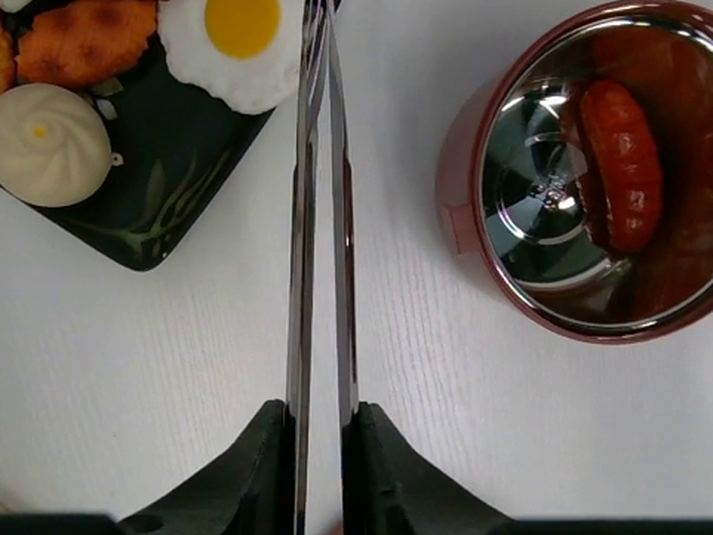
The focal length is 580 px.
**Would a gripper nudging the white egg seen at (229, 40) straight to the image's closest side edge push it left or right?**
left

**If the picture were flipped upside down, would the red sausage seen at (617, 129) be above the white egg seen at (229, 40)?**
yes

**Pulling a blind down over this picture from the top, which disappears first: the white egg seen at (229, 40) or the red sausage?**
the white egg

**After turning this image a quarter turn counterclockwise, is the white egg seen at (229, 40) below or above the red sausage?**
below

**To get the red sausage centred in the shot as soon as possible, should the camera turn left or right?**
right

